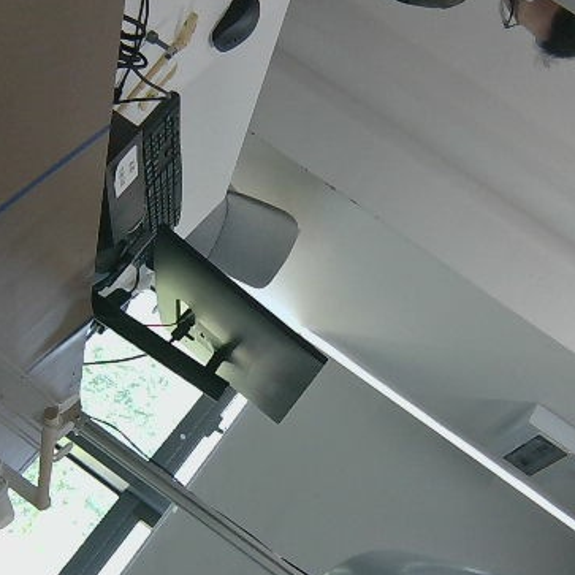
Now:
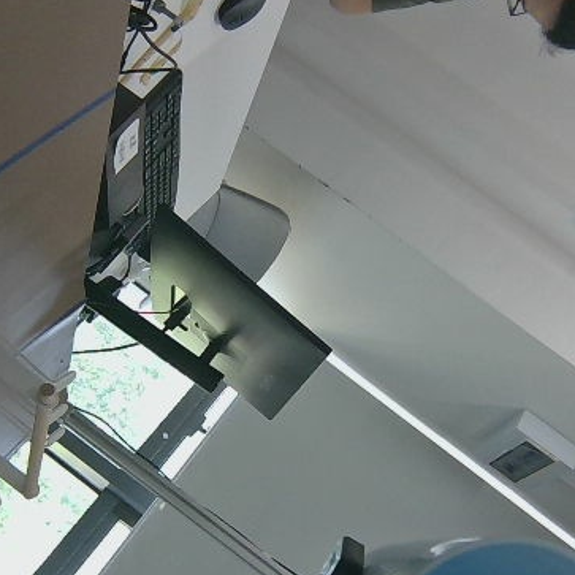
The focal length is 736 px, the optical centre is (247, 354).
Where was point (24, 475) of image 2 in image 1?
[36, 489]
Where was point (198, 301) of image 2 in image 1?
[202, 314]
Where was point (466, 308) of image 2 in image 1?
[475, 305]
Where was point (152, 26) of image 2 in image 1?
[143, 63]
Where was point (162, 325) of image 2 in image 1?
[169, 336]
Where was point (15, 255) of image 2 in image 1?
[22, 282]
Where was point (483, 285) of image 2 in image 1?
[491, 282]
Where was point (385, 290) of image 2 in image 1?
[395, 289]
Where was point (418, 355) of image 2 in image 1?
[430, 352]
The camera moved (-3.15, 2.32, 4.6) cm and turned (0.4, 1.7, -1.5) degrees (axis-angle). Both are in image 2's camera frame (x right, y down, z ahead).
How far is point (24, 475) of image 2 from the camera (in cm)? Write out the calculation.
In image 1: (36, 489)
Lens distortion: small
With the camera's turn undone = (36, 489) rotated by (-0.4, -1.7, 1.5) degrees = (8, 490)
Parallax in x = 8 - 24 = -16 px
Pixels from centre = 8 - 247 = -239 px
Depth = (focal length × move right - pixels from centre × move ahead) / parallax = (736 × (-3.15) - (-239) × 4.6) / (-16) = (-2318.4 - (-1099.4)) / (-16) = -1219 / (-16) = 76.2 cm
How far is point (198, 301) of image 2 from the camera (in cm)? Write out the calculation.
In image 1: (202, 314)
Lens distortion: small
With the camera's turn undone = (202, 314) rotated by (-0.4, -1.7, 1.5) degrees = (181, 318)
Parallax in x = 181 - 198 = -17 px
Pixels from centre = 181 - 247 = -66 px
Depth = (focal length × move right - pixels from centre × move ahead) / parallax = (736 × (-3.15) - (-66) × 4.6) / (-17) = (-2318.4 - (-303.6)) / (-17) = -2014.8 / (-17) = 118.5 cm
